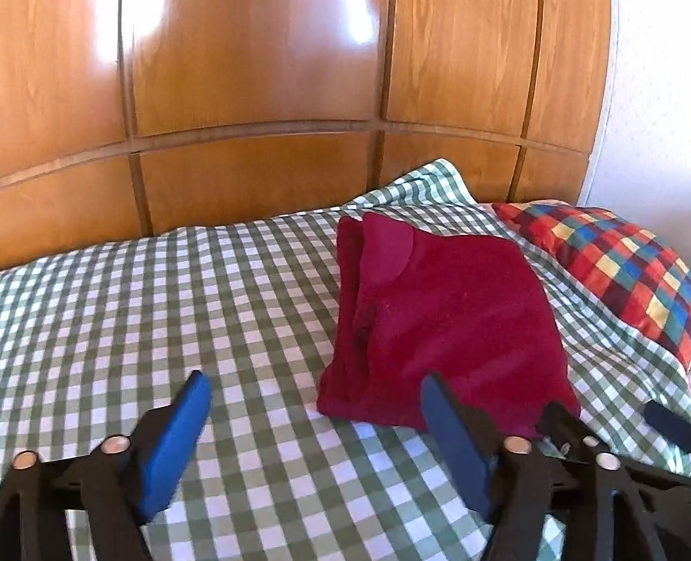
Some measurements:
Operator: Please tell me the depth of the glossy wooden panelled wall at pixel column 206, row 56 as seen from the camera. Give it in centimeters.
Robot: 38.9 centimeters
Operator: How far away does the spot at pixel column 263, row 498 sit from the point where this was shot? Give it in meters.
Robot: 0.198 meters
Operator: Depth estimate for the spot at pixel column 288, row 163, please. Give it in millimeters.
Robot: 545 millimeters
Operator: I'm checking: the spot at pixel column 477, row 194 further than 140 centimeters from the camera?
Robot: No
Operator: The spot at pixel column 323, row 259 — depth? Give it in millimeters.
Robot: 455 millimeters
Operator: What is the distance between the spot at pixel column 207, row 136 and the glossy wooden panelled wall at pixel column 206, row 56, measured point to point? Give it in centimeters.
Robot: 12.6 centimeters
